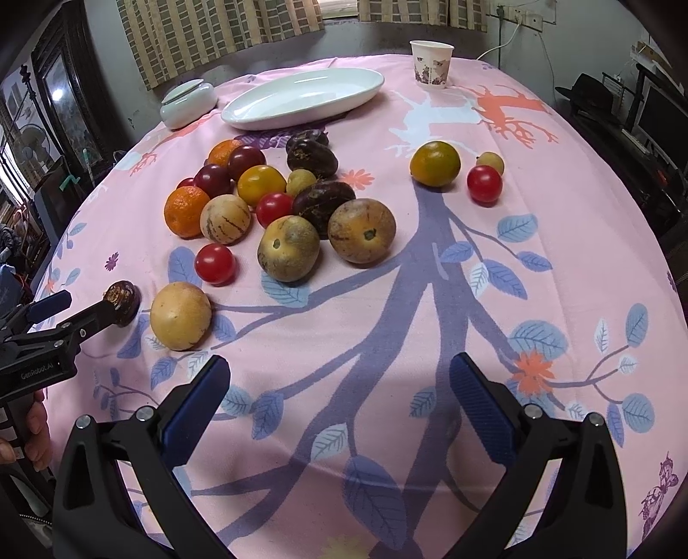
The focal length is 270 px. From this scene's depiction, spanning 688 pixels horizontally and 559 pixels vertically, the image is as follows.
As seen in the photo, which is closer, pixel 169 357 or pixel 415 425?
pixel 415 425

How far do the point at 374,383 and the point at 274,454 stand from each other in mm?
65

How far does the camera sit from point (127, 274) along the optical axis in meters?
0.205

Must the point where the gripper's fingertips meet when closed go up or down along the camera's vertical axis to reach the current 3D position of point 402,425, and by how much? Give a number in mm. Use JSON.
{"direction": "down", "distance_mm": 34}

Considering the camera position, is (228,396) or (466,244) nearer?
(228,396)

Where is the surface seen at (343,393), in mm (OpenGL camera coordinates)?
(1, -57, -127)

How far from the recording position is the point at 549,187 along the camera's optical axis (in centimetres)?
18.0

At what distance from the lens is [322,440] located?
11.5cm

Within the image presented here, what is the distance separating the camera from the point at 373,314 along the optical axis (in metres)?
0.150

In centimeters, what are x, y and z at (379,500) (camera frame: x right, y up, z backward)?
(1.9, -10.6, -9.5)

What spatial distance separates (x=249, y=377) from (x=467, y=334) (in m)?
0.126

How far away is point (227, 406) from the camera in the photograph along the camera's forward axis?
5.06 inches

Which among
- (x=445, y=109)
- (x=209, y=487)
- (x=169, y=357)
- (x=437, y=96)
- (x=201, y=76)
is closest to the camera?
(x=209, y=487)

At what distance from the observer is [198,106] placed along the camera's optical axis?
1.351 ft

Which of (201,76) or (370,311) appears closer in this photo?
(370,311)

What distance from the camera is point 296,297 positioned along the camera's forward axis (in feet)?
0.540

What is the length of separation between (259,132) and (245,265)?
0.232 metres

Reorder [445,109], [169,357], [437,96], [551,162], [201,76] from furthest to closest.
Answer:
[201,76] → [437,96] → [445,109] → [551,162] → [169,357]

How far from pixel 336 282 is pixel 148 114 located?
5.505 feet

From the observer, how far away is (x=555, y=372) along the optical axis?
108mm

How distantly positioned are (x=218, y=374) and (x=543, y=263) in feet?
0.683

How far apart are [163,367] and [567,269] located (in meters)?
0.289

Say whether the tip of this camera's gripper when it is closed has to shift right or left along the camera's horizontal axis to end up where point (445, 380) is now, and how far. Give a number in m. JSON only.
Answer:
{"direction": "right", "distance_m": 0.053}

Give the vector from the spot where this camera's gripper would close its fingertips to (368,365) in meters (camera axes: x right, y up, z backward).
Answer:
(0.014, -0.008, -0.004)

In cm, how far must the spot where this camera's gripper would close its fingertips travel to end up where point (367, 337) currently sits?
2.0

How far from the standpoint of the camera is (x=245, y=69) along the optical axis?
85.5cm

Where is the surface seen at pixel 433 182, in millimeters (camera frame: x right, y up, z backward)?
(73, 79, -191)
